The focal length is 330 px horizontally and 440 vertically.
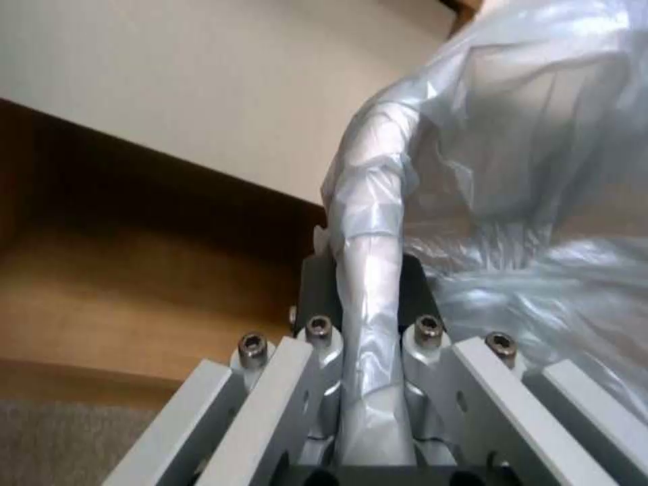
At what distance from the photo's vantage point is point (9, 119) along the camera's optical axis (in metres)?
0.344

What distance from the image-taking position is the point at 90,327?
1.205 ft

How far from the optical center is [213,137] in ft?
0.790

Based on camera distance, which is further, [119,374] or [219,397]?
[119,374]

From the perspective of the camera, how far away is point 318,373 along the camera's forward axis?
9.4 cm

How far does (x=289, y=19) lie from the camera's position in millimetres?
214

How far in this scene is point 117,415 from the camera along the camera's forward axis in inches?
15.18

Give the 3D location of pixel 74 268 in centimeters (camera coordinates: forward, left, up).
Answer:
(40.1, 30.8, -2.7)

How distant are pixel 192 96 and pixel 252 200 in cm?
37.6

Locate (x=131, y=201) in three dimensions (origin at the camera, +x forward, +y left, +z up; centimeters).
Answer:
(51.0, 29.9, 4.5)

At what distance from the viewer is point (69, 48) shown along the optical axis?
20.1 centimetres

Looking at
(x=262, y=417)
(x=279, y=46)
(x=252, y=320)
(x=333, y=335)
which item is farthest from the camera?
(x=252, y=320)

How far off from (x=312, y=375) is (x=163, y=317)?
38.1 cm

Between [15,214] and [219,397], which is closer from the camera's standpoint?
[219,397]

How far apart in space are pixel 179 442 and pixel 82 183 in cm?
54.9

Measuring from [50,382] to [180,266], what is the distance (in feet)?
0.575

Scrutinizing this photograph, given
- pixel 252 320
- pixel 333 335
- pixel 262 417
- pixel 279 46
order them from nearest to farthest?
pixel 262 417 → pixel 333 335 → pixel 279 46 → pixel 252 320

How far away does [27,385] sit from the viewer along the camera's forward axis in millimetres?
346

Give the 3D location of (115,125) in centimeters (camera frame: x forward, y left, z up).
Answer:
(22.6, 14.4, 6.0)

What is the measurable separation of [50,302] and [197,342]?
0.163 m

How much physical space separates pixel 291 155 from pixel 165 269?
29.1 cm

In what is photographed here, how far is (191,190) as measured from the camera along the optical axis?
0.570m

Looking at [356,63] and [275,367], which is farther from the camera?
[356,63]
